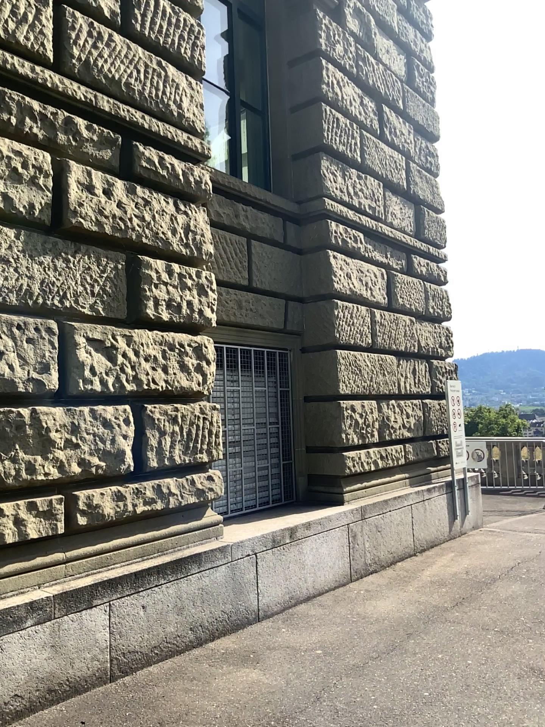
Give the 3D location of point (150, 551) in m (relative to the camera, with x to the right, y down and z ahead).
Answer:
(-0.79, 1.27, 3.94)

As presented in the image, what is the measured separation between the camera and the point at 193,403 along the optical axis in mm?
4352

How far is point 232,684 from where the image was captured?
3.38 m

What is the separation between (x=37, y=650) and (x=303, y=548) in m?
2.36

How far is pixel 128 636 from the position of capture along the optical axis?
3557 millimetres

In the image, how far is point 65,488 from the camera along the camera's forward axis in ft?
11.5

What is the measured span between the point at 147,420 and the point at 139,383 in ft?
0.83

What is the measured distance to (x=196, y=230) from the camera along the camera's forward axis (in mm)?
4559

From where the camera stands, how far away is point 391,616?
179 inches

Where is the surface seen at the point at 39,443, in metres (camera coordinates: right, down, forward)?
(-1.31, 0.49, 3.41)

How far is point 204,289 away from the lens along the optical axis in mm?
4547

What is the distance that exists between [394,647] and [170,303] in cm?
274

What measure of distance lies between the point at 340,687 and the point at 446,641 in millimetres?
1021

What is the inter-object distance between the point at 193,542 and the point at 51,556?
110cm

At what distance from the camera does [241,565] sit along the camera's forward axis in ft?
14.4

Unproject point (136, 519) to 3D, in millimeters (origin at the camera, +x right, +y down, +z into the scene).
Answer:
(-866, 1052, 3875)

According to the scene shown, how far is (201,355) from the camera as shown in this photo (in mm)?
4453
